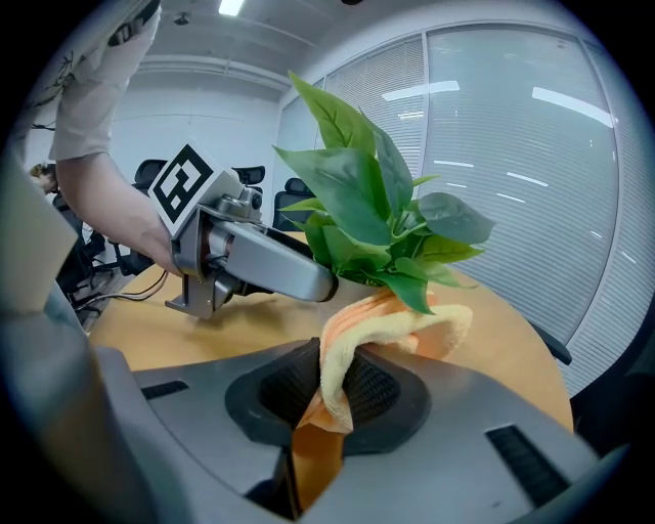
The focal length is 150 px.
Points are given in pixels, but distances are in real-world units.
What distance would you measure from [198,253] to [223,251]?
0.073 ft

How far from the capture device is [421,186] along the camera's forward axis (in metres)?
0.749

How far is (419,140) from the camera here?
68.8cm

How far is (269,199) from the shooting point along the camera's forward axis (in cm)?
227.9

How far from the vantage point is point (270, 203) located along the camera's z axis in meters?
2.307

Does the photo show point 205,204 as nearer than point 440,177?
Yes

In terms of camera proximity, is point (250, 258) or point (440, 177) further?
point (440, 177)

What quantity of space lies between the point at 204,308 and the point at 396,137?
118.9 centimetres

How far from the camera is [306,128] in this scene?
4.692 feet

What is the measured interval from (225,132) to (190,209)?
2815 millimetres

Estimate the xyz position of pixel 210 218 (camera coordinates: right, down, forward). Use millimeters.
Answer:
(-98, -35, 106)

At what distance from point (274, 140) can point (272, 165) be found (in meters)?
0.413

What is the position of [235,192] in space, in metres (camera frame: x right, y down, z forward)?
(-0.093, -0.067, 0.132)

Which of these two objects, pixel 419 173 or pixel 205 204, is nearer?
pixel 205 204

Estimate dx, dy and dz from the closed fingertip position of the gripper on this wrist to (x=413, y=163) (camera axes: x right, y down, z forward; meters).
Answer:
(0.493, -0.619, 0.639)

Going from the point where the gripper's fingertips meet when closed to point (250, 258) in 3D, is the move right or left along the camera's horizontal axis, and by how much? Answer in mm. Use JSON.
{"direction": "left", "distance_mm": 51}

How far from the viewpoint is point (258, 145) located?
1927 mm

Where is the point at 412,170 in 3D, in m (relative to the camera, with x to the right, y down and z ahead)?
(0.480, -0.525, 0.760)

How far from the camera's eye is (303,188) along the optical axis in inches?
50.96

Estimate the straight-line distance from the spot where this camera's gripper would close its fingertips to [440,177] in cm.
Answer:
94.4

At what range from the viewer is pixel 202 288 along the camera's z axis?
0.125m

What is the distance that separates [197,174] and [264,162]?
260.0 cm

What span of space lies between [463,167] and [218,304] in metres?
1.022

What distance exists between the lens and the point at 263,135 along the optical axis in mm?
1906
